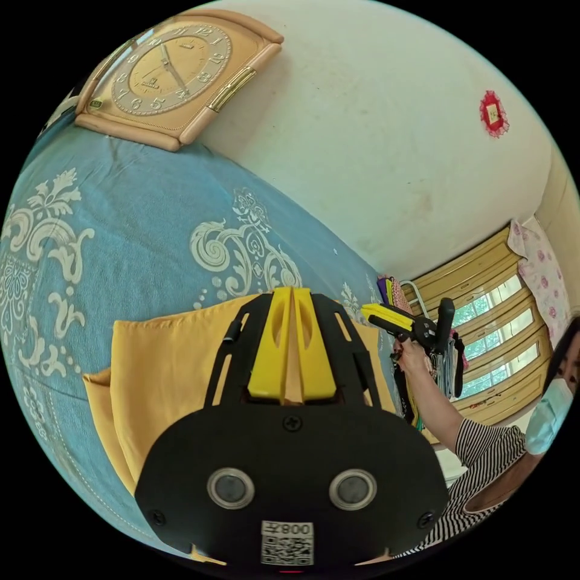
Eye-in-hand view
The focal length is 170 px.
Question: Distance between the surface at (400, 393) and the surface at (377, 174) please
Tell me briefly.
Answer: About 1.013 m.

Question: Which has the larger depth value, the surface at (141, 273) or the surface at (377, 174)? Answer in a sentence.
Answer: The surface at (377, 174) is the more distant one.

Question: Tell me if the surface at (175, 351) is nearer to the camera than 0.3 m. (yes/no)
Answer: Yes

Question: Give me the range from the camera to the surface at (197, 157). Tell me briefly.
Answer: Around 0.295 m.

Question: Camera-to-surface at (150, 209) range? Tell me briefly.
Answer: Estimated at 0.189 m.

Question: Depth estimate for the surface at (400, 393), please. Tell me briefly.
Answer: Depth: 0.678 m.

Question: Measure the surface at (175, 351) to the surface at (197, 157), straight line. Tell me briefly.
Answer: Somewhere around 0.436 m.

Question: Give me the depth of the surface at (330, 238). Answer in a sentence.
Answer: I'd say 0.706 m.

